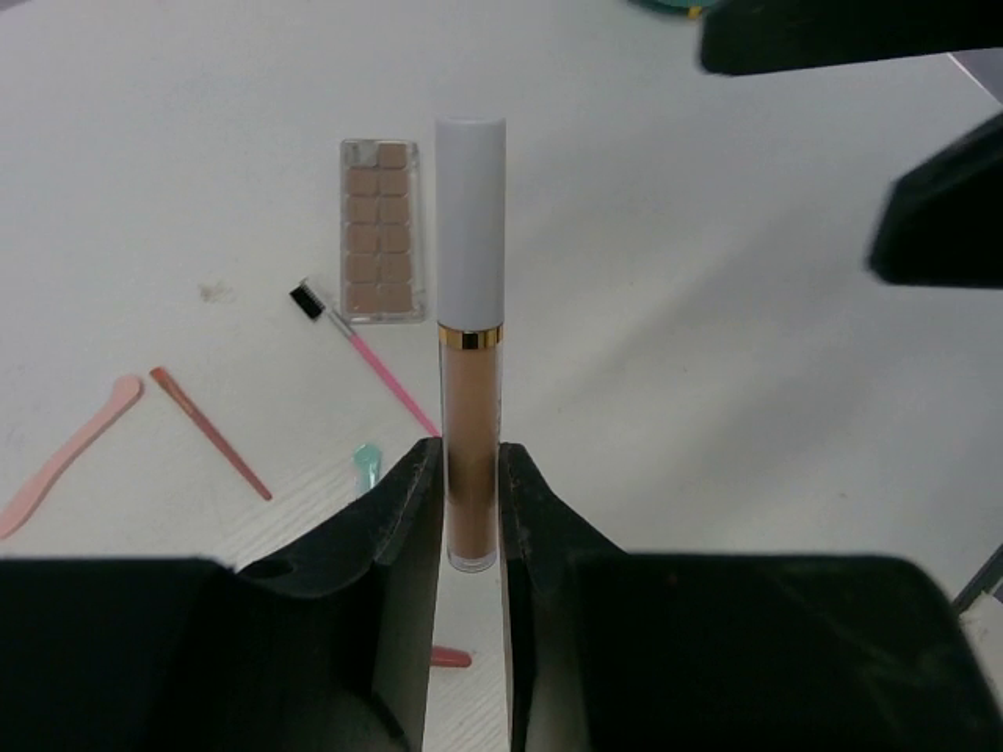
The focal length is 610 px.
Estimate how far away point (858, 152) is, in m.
0.478
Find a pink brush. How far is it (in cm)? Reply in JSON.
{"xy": [127, 390], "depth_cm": 34.7}
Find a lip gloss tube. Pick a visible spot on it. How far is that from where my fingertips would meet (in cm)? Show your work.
Where the fingertips would meet: at (472, 456), depth ≈ 14.9 cm
Lip gloss tube: at (467, 141), depth ≈ 10.8 cm
Ahead = object depth - fingertip depth = 10.8 - 14.9 = -4.1 cm
Right of the fingertips ≈ 0.1 cm
Down from the fingertips ≈ -6.0 cm
Straight-line distance = sqrt(ahead^2 + right^2 + down^2) = sqrt((-4.1)^2 + 0.1^2 + (-6.0)^2) = 7.3 cm
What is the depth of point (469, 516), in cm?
14.3
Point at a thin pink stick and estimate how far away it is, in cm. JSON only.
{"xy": [356, 340], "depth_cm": 37.5}
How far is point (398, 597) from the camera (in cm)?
8.1
